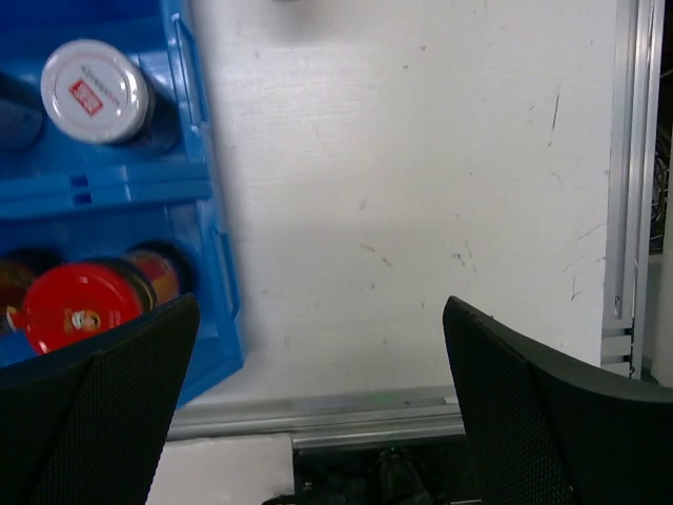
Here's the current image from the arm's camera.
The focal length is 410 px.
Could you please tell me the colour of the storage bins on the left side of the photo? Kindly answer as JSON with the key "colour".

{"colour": "blue"}

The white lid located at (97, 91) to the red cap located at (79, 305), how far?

13.2cm.

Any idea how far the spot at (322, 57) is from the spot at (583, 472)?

35.6cm.

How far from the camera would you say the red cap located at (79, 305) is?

23.3cm.

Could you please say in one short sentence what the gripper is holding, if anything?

The gripper isn't holding anything, as the space between its fingers is empty.

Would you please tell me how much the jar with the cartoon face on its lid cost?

Sorry, the photo can't show its price.

